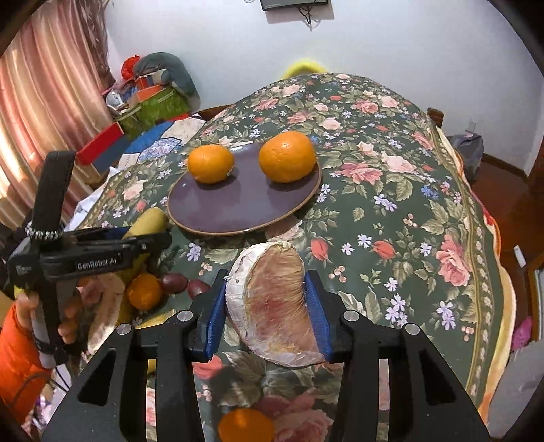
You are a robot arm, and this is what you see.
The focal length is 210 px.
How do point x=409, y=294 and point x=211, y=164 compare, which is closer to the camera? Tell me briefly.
Looks like point x=409, y=294.
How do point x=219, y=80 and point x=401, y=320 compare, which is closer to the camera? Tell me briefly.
Looks like point x=401, y=320.
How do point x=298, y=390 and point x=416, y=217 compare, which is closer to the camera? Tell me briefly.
Looks like point x=298, y=390.
